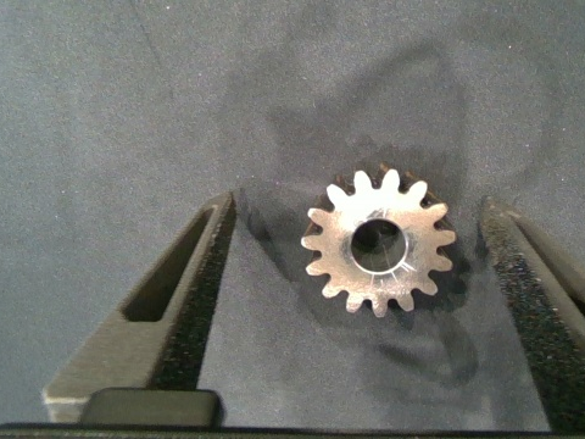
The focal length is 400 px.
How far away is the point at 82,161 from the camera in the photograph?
140 mm

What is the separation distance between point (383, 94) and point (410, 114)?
10 mm

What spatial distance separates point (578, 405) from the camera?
7.0cm

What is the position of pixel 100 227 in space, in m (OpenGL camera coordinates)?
(-0.067, -0.003, -0.145)

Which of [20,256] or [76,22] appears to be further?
[20,256]

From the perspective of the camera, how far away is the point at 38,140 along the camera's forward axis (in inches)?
5.54

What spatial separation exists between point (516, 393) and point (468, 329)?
3.2 centimetres

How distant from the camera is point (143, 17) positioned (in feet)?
0.415

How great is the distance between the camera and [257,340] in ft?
0.483

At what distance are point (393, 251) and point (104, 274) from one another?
103mm

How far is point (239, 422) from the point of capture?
156 mm

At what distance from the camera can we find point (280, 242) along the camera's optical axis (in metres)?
0.137

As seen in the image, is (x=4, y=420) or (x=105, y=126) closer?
(x=105, y=126)

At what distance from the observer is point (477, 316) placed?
133 mm

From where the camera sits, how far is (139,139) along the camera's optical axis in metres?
0.135

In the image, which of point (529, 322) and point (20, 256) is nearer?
point (529, 322)

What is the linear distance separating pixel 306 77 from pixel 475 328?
0.339ft

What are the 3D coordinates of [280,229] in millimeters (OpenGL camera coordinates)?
(-4, -4, -136)

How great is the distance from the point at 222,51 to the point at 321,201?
0.185 ft

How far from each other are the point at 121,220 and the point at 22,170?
3.8cm

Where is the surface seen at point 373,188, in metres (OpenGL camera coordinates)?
(0.022, 0.009, -0.107)

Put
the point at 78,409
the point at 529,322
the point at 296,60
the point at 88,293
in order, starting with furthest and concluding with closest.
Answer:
the point at 88,293 > the point at 296,60 > the point at 529,322 > the point at 78,409

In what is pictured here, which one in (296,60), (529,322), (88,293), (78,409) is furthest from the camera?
(88,293)
